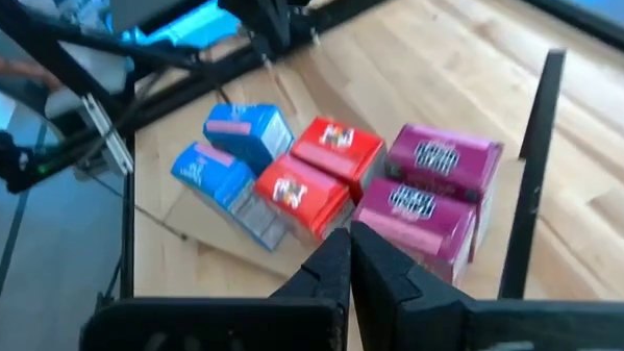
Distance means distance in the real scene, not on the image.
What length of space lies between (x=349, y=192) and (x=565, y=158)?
0.290 m

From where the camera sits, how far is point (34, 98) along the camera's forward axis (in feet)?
3.715

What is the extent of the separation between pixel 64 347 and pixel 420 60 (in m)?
1.870

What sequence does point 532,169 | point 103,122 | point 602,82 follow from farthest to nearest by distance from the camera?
point 103,122 → point 602,82 → point 532,169

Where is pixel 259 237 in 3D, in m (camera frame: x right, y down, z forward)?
(-0.055, 0.066, 0.360)

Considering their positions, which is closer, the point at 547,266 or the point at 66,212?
the point at 547,266

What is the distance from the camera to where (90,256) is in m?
1.779

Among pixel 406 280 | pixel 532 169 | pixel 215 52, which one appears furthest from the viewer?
pixel 215 52

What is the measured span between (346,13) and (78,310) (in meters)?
1.782

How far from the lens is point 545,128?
20.8 centimetres

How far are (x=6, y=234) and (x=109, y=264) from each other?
1.010 meters

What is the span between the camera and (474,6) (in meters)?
0.577

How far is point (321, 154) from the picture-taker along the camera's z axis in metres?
0.274

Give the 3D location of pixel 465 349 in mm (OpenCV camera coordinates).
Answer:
(17, 19, 37)

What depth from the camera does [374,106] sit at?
51.9 cm

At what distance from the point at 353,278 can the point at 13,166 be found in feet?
2.730

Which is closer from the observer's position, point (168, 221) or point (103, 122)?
point (168, 221)

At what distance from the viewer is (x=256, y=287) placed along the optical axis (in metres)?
0.410

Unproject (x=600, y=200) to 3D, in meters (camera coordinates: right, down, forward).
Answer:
(0.299, 0.026, 0.342)

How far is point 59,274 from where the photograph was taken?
5.838ft

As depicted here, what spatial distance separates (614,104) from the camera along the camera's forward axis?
0.396 m

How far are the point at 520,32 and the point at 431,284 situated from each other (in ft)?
1.920

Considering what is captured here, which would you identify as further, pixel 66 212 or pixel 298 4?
pixel 66 212
